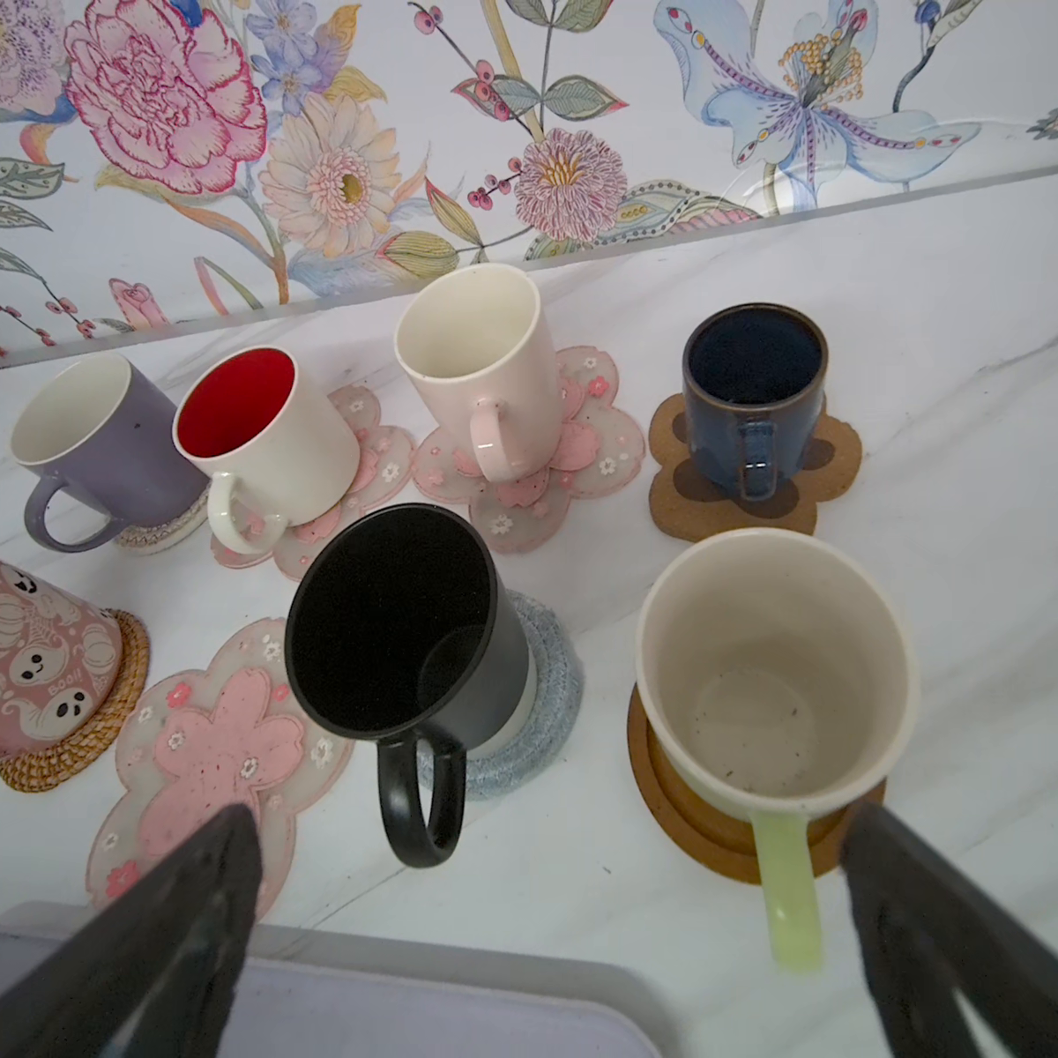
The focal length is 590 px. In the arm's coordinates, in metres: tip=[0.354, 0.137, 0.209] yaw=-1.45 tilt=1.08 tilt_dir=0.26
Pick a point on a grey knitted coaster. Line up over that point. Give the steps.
Grey knitted coaster: pixel (523, 758)
Spot straight below the gripper: (654, 894)
Error right in the image ≈ -0.057 m
Error up in the image ≈ 0.053 m
Image right, in the arm's axes = (cos(yaw), sin(yaw)) = (cos(-1.45), sin(-1.45)) = (0.121, -0.993)
Image up, in the arm's axes = (-sin(yaw), cos(yaw)) = (0.993, 0.121)
Move = error right × image right + error up × image up = -0.057 × (0.121, -0.993) + 0.053 × (0.993, 0.121) = (0.046, 0.063) m
Goal = tip + move = (0.354, 0.137) + (0.046, 0.063) = (0.400, 0.200) m
Distance to move = √(0.046² + 0.063²) = 0.078 m
Lined up before the move (within 0.02 m)? 0.078 ≥ 0.02, so no
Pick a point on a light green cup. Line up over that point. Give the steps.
Light green cup: pixel (746, 600)
Spot straight below the gripper: (654, 894)
Error right in the image ≈ 0.052 m
Error up in the image ≈ 0.087 m
Image right, in the arm's axes = (cos(yaw), sin(yaw)) = (cos(-1.45), sin(-1.45)) = (0.121, -0.993)
Image up, in the arm's axes = (-sin(yaw), cos(yaw)) = (0.993, 0.121)
Move = error right × image right + error up × image up = 0.052 × (0.121, -0.993) + 0.087 × (0.993, 0.121) = (0.093, -0.041) m
Goal = tip + move = (0.354, 0.137) + (0.093, -0.041) = (0.447, 0.096) m
Distance to move = √(0.093² + (-0.041)²) = 0.102 m
Lined up before the move (within 0.02 m)? 0.102 ≥ 0.02, so no
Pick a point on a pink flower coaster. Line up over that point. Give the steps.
Pink flower coaster: pixel (217, 743)
Spot straight below the gripper: (654, 894)
Error right in the image ≈ -0.241 m
Error up in the image ≈ 0.073 m
Image right, in the arm's axes = (cos(yaw), sin(yaw)) = (cos(-1.45), sin(-1.45)) = (0.121, -0.993)
Image up, in the arm's axes = (-sin(yaw), cos(yaw)) = (0.993, 0.121)
Move = error right × image right + error up × image up = -0.241 × (0.121, -0.993) + 0.073 × (0.993, 0.121) = (0.043, 0.248) m
Goal = tip + move = (0.354, 0.137) + (0.043, 0.248) = (0.397, 0.385) m
Distance to move = √(0.043² + 0.248²) = 0.252 m
Lined up before the move (within 0.02 m)? 0.252 ≥ 0.02, so no
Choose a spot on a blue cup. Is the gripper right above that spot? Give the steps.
Blue cup: pixel (757, 346)
Spot straight below the gripper: (654, 894)
Error right in the image ≈ 0.082 m
Error up in the image ≈ 0.214 m
Image right, in the arm's axes = (cos(yaw), sin(yaw)) = (cos(-1.45), sin(-1.45)) = (0.121, -0.993)
Image up, in the arm's axes = (-sin(yaw), cos(yaw)) = (0.993, 0.121)
Move = error right × image right + error up × image up = 0.082 × (0.121, -0.993) + 0.214 × (0.993, 0.121) = (0.222, -0.056) m
Goal = tip + move = (0.354, 0.137) + (0.222, -0.056) = (0.576, 0.081) m
Distance to move = √(0.222² + (-0.056)²) = 0.229 m
Lined up (within 0.02 m)? 0.229 ≥ 0.02, so no
